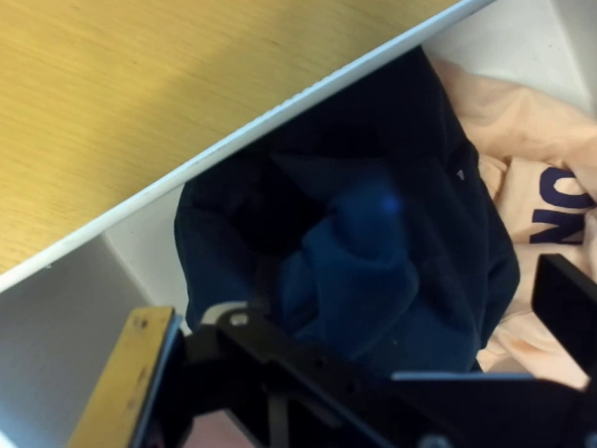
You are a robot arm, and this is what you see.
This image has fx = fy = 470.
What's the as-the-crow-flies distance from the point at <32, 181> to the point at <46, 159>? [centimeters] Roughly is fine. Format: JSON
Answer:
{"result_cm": 2}
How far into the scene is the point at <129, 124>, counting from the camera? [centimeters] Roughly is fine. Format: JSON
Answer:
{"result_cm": 33}
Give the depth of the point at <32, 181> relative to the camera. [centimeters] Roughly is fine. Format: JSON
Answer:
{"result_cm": 34}
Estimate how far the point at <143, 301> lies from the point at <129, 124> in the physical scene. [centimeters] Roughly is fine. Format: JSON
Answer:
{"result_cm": 13}
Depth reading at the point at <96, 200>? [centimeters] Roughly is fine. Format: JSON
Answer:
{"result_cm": 35}
